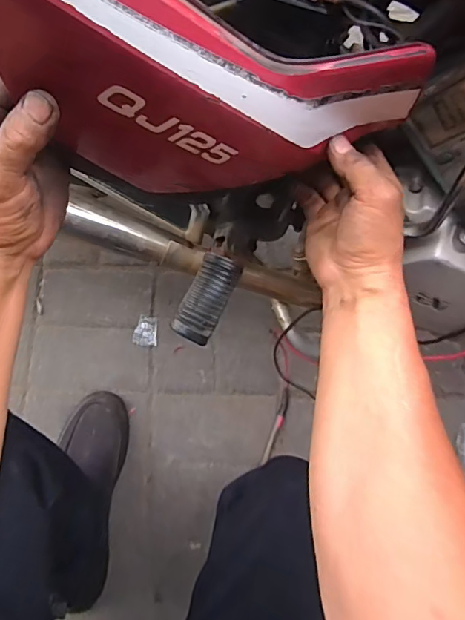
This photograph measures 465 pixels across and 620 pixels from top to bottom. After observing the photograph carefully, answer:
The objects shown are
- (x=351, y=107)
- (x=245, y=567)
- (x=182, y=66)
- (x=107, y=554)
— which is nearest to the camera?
(x=182, y=66)

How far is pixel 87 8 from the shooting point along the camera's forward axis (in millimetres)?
186

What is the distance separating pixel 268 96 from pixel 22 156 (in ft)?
0.496

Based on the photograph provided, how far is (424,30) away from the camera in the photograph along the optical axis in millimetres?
325

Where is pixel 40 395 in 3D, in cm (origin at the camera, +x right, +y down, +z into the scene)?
(-30.6, 12.4, 79.4)

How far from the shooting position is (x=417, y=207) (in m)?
0.432

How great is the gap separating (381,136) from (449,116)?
102 mm

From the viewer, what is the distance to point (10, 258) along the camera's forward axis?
28.8 centimetres

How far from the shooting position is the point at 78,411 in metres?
0.770

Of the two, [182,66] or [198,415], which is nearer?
[182,66]

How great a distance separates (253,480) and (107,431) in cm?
23.7

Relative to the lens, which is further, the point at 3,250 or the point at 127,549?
the point at 127,549

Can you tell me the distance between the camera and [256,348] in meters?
0.837

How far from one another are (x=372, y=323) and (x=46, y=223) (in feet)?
0.752

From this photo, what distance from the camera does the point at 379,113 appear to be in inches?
13.84

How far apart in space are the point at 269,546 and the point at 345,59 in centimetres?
46.9

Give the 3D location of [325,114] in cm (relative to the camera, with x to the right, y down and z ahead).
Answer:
(6.6, -13.9, 32.8)

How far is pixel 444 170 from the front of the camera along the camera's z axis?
1.289ft

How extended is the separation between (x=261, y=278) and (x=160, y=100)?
402 mm

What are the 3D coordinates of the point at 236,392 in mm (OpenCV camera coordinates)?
(2, 116, 822)

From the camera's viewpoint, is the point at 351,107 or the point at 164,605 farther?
the point at 164,605

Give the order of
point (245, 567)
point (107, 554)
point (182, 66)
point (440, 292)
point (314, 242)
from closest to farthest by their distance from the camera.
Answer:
point (182, 66) → point (314, 242) → point (440, 292) → point (245, 567) → point (107, 554)

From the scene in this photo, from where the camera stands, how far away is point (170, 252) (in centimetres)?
58.6
